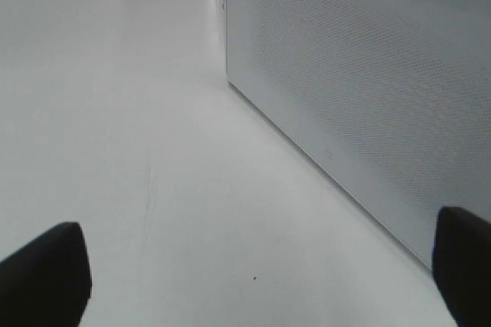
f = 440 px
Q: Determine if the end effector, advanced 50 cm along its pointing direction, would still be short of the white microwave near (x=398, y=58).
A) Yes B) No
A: B
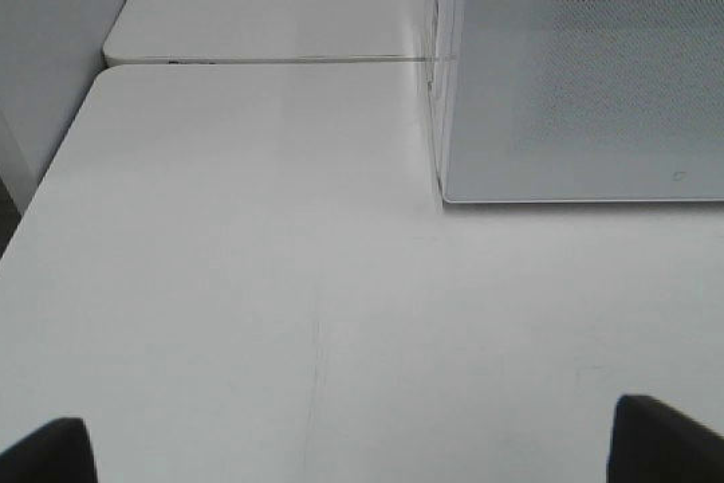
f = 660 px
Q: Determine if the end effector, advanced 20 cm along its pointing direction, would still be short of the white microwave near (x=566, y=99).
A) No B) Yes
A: B
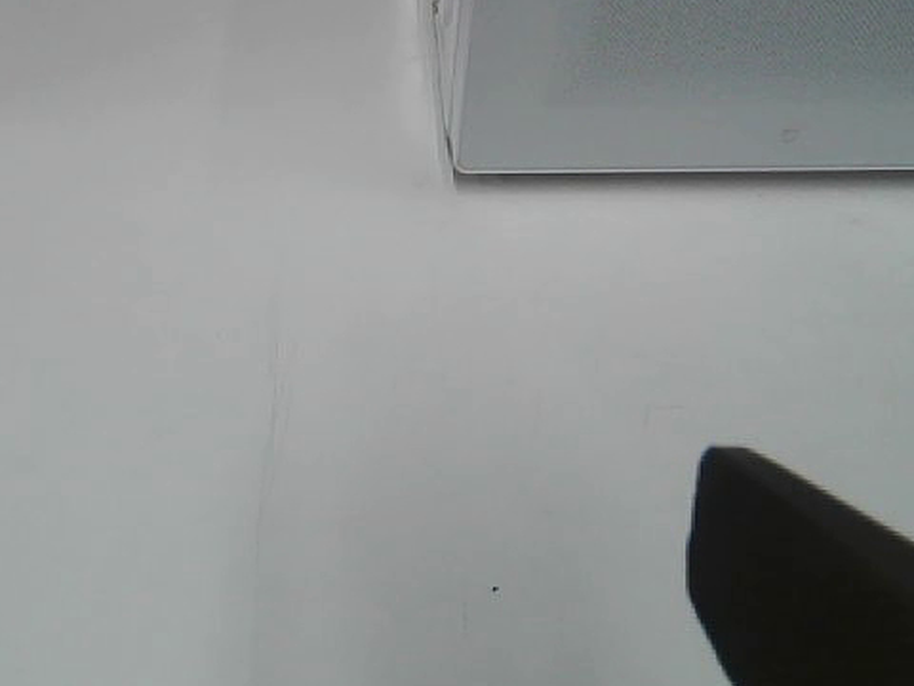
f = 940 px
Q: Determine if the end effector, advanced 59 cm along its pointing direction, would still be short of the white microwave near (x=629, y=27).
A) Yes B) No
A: B
